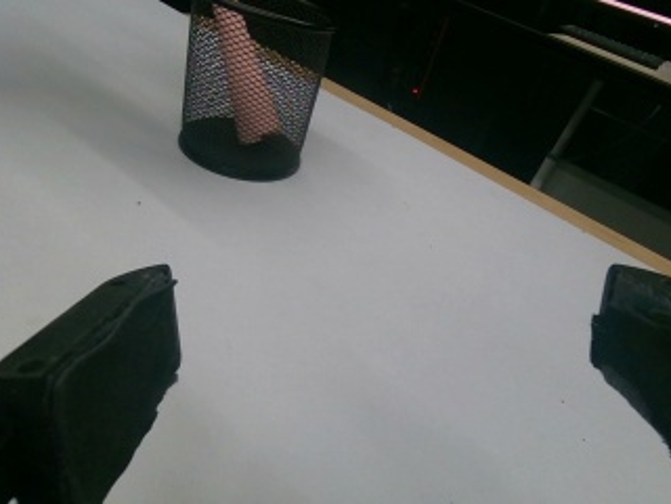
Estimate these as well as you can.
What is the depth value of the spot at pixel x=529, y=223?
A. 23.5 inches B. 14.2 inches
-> B
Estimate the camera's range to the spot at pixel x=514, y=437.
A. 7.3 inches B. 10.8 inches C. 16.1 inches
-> A
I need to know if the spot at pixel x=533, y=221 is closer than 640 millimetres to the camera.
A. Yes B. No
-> A
